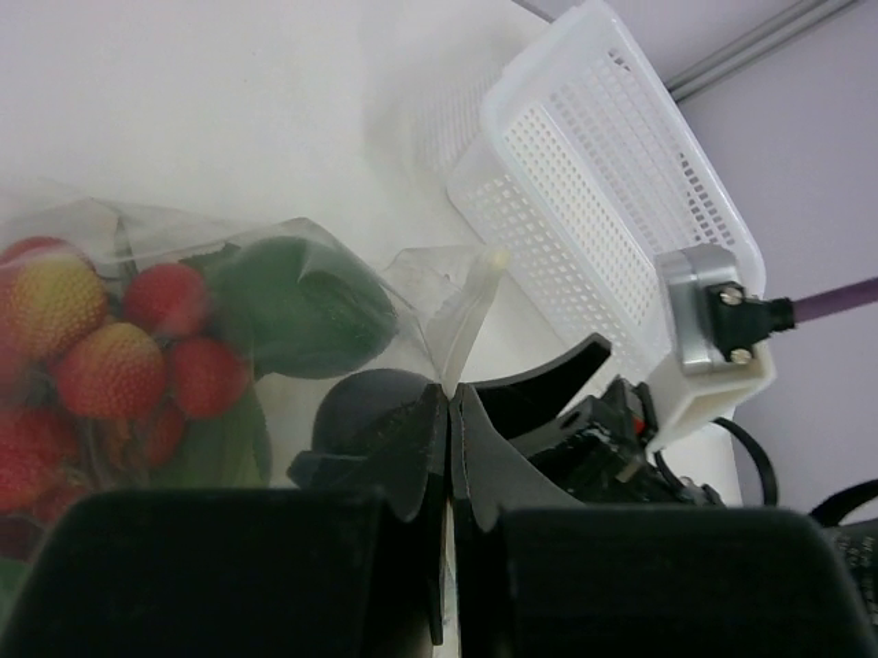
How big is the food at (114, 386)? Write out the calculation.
Physical size ≈ 4.0 cm
Opposite edges: (96, 332), (125, 419)
Size in the image = √((125 - 96)² + (419 - 332)²) = 92 px
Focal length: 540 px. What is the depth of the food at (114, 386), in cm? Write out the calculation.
Depth = focal length × physical size / size in the image = 540 × 4.0 / 92 = 23.5 cm
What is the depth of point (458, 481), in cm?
8.2
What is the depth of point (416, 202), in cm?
44.3
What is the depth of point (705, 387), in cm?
17.4
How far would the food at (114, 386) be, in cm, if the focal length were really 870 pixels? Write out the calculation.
Depth = focal length × physical size / size in the image = 870 × 4.0 / 92 = 37.8 cm
